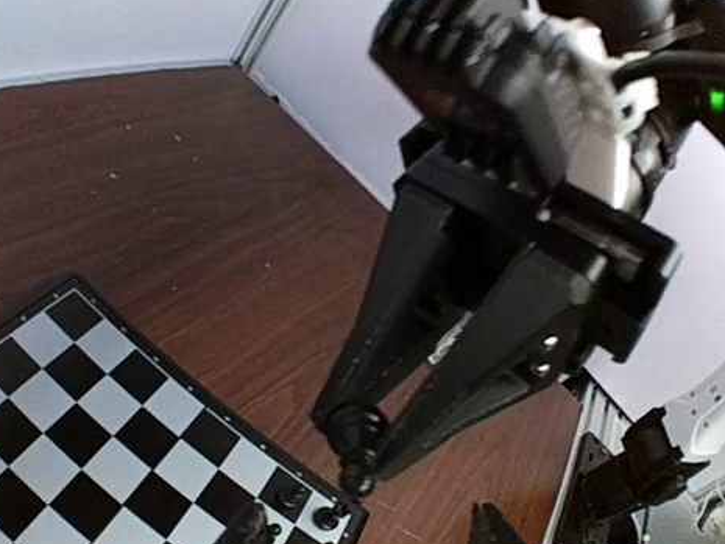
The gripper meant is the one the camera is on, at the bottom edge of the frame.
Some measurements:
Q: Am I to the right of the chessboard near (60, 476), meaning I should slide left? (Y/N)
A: Y
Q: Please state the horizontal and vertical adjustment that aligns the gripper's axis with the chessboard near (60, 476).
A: left by 179 millimeters / down by 131 millimeters
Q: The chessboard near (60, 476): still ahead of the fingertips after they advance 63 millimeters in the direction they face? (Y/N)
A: Y
